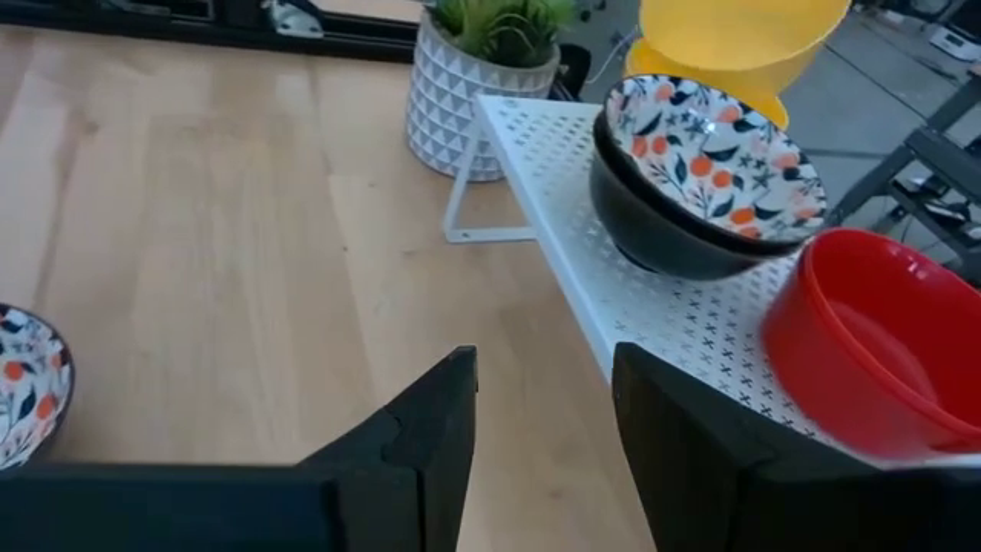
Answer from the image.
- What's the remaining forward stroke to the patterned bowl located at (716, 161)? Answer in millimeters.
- 199 millimeters
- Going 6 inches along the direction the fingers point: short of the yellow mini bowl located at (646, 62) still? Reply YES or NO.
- YES
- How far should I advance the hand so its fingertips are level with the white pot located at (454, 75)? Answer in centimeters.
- 35.9 centimeters
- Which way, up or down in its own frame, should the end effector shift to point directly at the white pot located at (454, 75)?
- Up
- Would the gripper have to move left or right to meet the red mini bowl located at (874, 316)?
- Right
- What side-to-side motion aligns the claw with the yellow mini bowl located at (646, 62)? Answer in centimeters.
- Right by 9.7 centimeters
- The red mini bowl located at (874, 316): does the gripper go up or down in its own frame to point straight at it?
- Down
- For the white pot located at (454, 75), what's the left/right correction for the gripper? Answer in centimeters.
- Left by 4.5 centimeters
